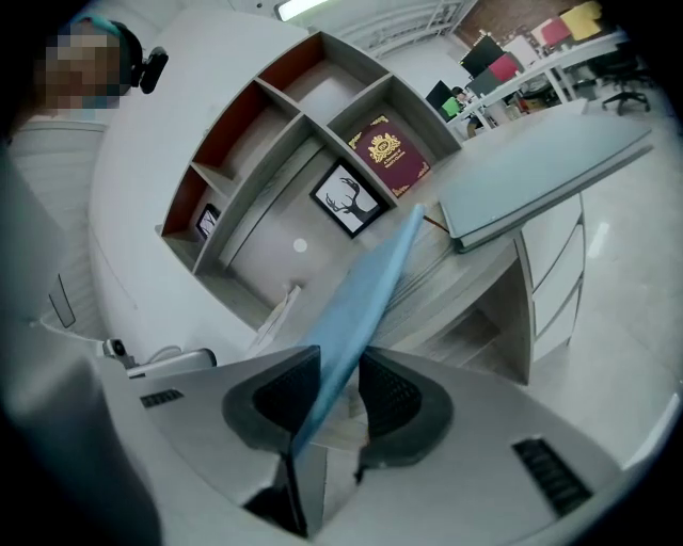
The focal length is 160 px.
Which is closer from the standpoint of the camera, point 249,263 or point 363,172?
point 363,172

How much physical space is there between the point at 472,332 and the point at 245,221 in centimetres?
82.1

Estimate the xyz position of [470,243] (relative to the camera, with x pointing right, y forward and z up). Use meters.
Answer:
(0.093, 0.098, 0.020)

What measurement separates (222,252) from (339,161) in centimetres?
53.4

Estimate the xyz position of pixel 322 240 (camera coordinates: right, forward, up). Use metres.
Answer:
(-0.065, 0.545, 0.104)

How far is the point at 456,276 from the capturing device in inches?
3.93

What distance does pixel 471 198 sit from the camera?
0.121 m

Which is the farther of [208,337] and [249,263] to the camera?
[208,337]

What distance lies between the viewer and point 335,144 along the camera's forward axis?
13.80 inches

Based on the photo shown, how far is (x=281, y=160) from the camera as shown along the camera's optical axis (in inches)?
16.16

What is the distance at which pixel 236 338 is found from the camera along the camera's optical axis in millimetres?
728

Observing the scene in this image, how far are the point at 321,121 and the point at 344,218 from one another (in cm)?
27.9

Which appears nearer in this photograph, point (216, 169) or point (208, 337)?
point (216, 169)

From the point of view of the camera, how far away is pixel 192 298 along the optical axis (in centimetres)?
64.7

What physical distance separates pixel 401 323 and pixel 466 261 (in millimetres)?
66

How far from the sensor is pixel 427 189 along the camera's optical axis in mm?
294

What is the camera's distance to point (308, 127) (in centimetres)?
36.2

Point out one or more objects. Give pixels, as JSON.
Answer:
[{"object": "blue book", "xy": [367, 288]}]
